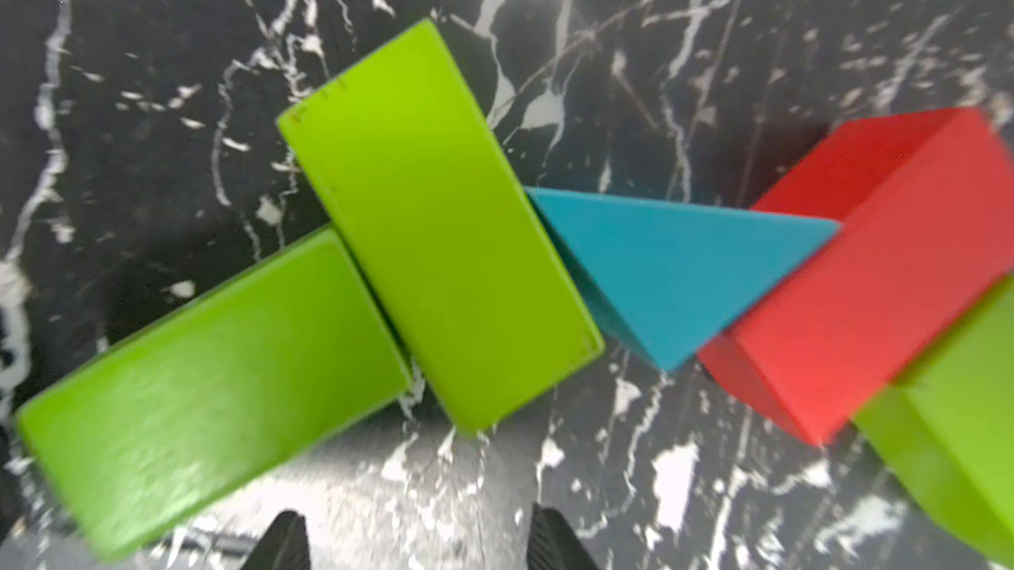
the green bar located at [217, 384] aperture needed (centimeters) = 3
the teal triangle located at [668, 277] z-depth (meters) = 0.10
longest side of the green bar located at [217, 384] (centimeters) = 6
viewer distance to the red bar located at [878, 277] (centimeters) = 10
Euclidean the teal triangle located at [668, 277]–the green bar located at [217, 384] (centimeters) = 8
